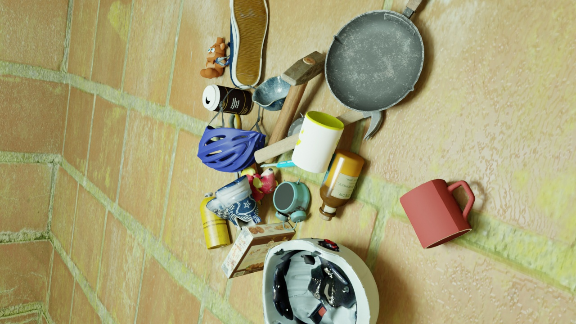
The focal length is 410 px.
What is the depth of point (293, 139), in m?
0.907
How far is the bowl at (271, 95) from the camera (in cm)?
104.3
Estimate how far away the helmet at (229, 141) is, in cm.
109.5
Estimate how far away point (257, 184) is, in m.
1.063
